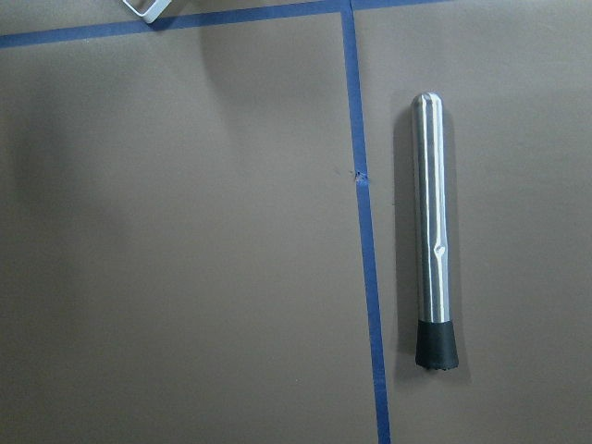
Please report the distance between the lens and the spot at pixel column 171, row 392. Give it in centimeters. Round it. 35 centimeters
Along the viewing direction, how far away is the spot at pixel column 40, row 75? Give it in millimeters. 337 millimeters
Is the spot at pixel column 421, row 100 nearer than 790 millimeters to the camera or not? yes
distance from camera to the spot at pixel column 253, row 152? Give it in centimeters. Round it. 34 centimeters
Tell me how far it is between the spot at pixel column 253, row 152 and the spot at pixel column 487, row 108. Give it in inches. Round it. 7 inches
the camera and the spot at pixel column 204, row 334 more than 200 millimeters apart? yes
